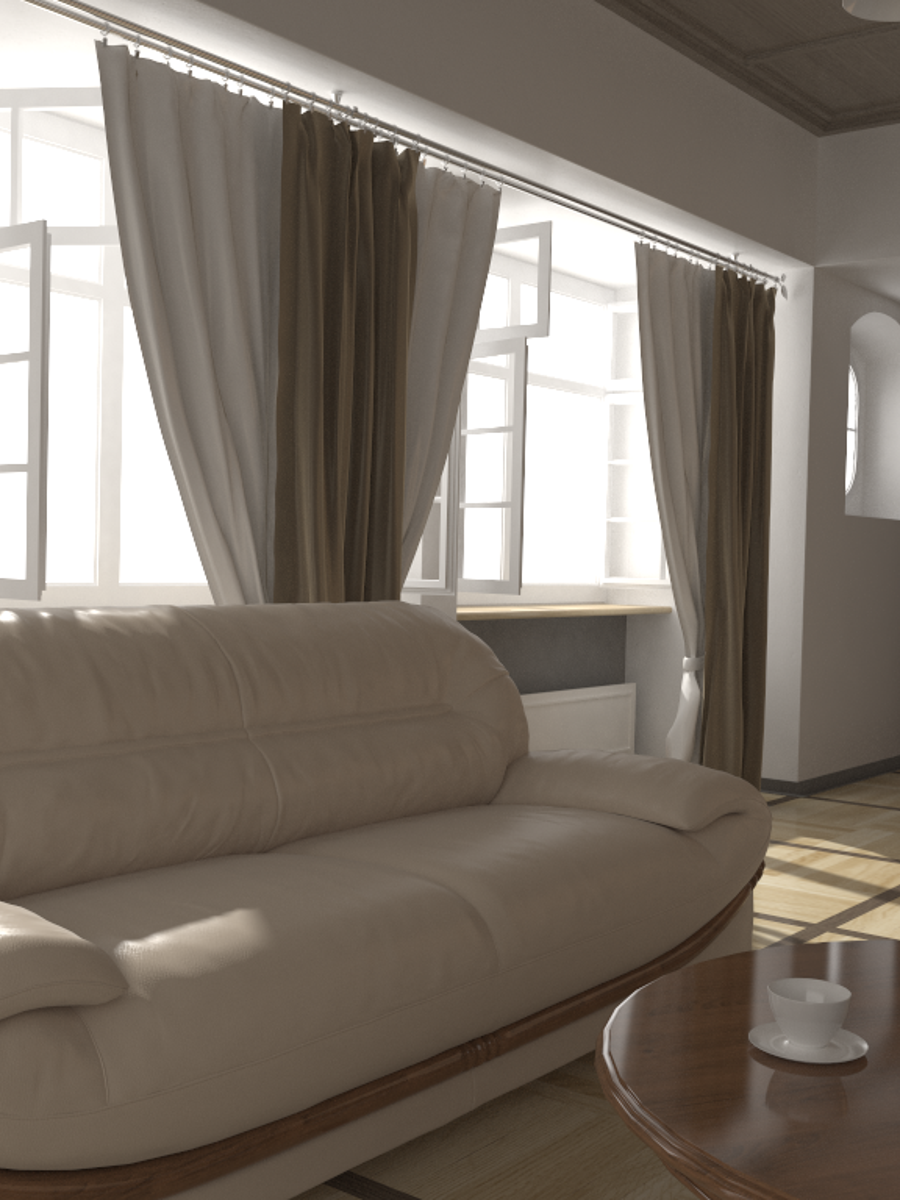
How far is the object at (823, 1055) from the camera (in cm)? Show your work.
Endpoints: (749, 1038), (867, 1050)
Actual size ≈ 15.3 cm
Size in pixels = √((867 - 749)² + (1050 - 1038)²) = 119 px
Focal length ≈ 1390 px
Depth = focal length · actual size / size in pixels = 1390 · 15.3 / 119 = 178.7 cm
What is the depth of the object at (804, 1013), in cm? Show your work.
Endpoints: (768, 996), (850, 996)
Actual size ≈ 10.6 cm
Size in pixels = 850 - 768 = 82 px
Depth = focal length · actual size / size in pixels = 1390 · 10.6 / 82 = 179.7 cm
